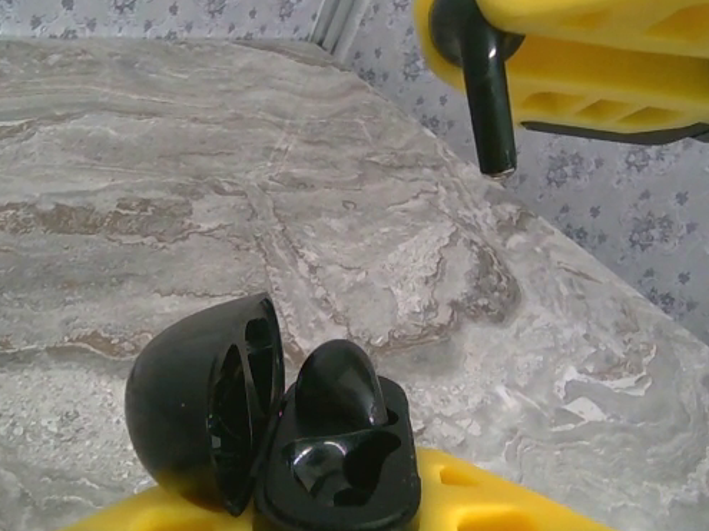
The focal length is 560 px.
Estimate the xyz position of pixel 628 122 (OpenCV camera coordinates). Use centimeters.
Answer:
(5.9, -3.1, 12.4)

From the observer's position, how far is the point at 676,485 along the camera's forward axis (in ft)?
1.246

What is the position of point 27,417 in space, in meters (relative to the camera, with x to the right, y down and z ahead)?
(-0.140, 0.065, 0.231)

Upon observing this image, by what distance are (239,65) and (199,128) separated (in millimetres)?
157

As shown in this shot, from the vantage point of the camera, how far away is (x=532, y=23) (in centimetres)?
8.2

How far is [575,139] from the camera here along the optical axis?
0.647 meters

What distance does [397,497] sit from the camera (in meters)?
0.065

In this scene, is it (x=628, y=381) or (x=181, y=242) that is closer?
(x=181, y=242)

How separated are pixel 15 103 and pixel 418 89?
0.501m

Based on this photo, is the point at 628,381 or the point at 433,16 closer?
the point at 433,16

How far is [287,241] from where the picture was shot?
397 mm

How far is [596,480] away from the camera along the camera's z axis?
35.2 centimetres

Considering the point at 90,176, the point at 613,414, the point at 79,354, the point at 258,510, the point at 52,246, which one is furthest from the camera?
the point at 613,414

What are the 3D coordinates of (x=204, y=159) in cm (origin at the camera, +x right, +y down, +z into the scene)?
(-11.6, -8.1, 42.9)

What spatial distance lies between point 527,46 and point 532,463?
293mm

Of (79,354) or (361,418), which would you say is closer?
(361,418)

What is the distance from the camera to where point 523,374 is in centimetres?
39.9

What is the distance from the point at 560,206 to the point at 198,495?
26.56 inches

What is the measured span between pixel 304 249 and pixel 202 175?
0.096 metres

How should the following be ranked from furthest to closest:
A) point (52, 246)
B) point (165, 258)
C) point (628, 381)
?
point (628, 381), point (165, 258), point (52, 246)

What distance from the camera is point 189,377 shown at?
63 millimetres

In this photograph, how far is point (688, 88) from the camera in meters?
0.112
